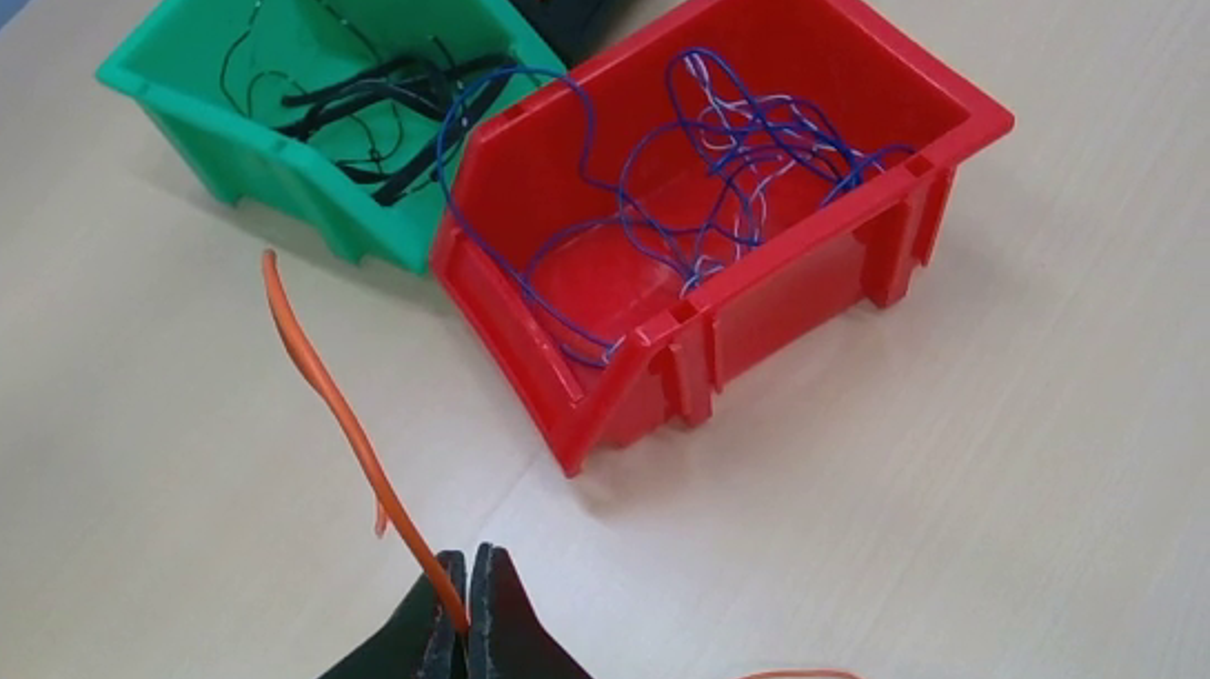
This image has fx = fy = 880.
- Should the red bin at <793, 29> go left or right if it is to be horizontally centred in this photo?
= left
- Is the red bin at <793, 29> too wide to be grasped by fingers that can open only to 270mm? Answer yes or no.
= No.
